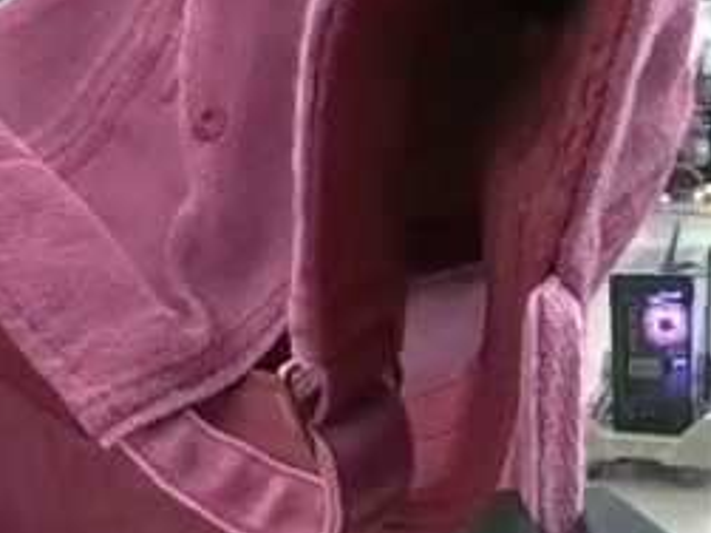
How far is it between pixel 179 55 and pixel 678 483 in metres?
2.847

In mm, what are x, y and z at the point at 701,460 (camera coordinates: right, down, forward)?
(1087, 607, 2736)

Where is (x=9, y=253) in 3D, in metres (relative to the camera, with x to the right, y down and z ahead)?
(-0.058, -0.002, 0.164)

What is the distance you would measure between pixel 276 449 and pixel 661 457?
2843 millimetres

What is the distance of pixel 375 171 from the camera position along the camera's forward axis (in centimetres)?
13.1

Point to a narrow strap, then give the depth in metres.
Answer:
(550,421), 0.095 metres

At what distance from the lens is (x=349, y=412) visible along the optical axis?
13.7 centimetres

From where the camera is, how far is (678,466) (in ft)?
9.238

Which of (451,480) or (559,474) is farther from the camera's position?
(451,480)

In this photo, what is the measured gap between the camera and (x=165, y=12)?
0.186 m

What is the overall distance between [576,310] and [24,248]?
0.105 m

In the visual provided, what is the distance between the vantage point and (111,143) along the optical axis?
0.183 m

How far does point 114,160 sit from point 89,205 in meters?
0.010

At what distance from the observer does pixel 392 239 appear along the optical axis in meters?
0.136

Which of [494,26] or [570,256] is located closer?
[570,256]

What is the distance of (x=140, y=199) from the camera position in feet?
0.588

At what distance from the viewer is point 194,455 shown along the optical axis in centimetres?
15.7
